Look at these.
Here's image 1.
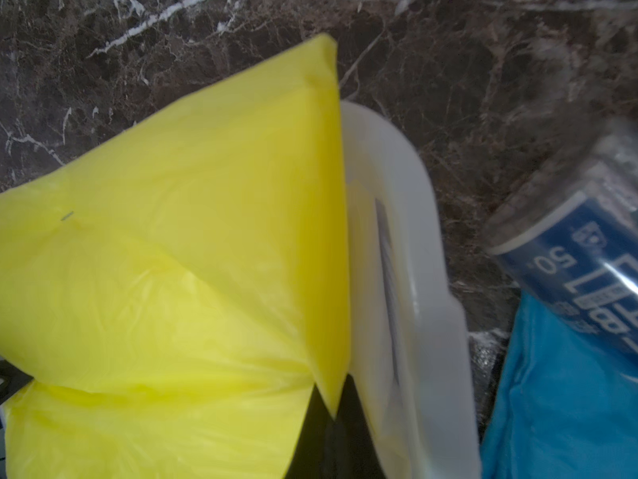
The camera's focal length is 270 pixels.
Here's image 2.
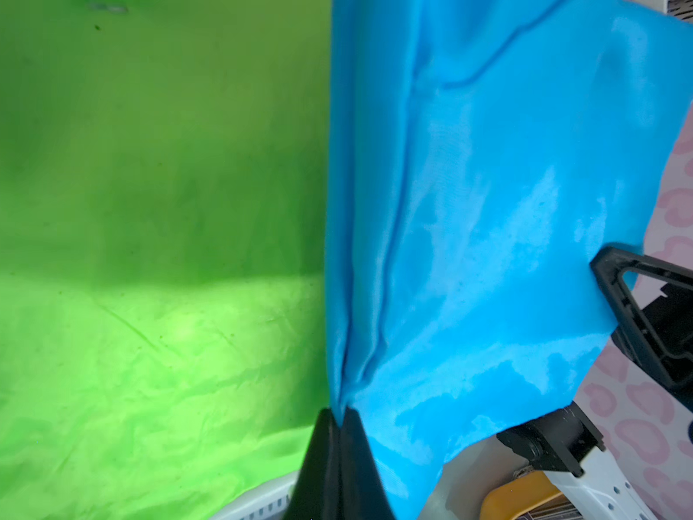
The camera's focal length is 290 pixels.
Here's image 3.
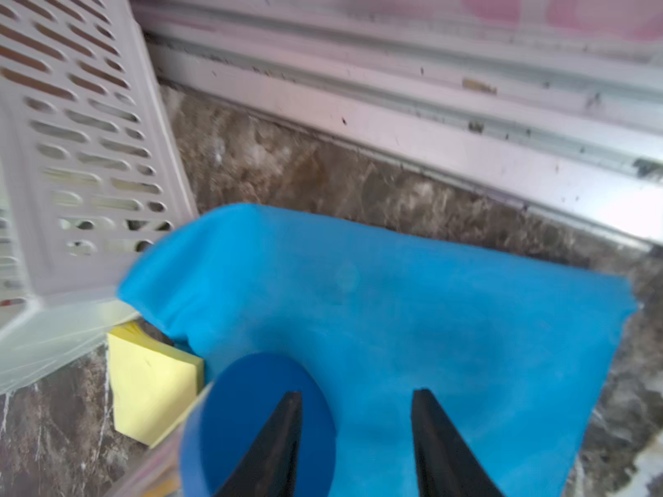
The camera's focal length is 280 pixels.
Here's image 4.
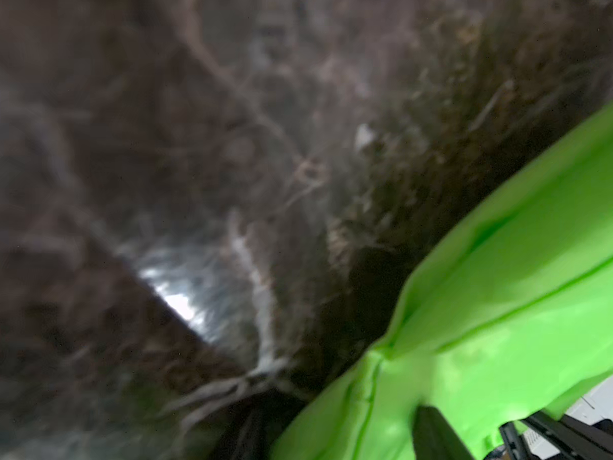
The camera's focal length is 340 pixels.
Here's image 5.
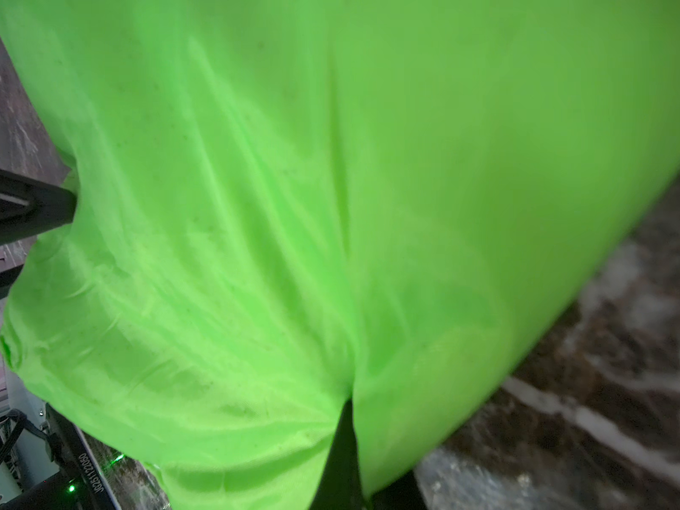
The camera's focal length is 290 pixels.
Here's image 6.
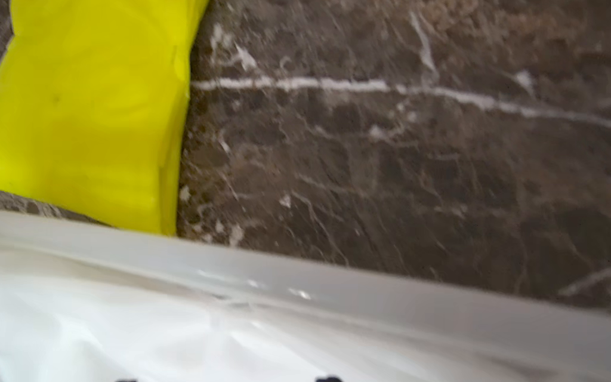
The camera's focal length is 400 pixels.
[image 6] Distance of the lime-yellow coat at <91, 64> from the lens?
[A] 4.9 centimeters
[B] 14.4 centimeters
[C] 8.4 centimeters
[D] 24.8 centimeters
[D]
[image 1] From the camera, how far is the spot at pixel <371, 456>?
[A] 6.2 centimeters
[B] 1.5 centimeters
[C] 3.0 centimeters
[A]
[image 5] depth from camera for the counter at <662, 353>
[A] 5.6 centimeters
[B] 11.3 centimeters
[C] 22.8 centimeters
[A]
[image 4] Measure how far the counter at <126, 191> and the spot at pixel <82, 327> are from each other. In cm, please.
2.2 centimeters
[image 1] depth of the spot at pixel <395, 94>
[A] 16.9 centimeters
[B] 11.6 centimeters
[A]
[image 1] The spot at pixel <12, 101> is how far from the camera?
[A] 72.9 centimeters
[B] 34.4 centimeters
[B]
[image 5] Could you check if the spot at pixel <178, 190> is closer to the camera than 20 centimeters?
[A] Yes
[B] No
[A]
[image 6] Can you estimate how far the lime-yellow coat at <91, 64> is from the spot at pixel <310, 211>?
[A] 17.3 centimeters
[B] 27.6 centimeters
[A]
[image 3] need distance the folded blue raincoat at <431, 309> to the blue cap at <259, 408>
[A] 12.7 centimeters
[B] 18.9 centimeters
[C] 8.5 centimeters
[C]
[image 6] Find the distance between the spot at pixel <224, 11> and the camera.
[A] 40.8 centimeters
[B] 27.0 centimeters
[B]
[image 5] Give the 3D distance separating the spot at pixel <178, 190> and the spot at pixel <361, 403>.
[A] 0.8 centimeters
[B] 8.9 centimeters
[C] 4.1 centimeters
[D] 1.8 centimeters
[B]
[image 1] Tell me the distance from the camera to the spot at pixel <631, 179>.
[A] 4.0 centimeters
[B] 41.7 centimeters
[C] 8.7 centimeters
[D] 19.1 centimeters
[C]
